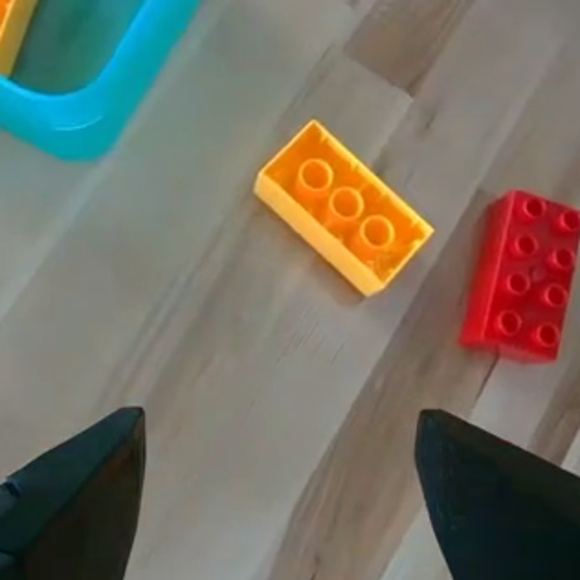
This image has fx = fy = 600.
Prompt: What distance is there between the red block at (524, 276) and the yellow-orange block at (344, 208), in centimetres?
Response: 7.5 cm.

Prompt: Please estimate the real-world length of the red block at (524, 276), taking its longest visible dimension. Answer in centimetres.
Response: 6.5 cm.

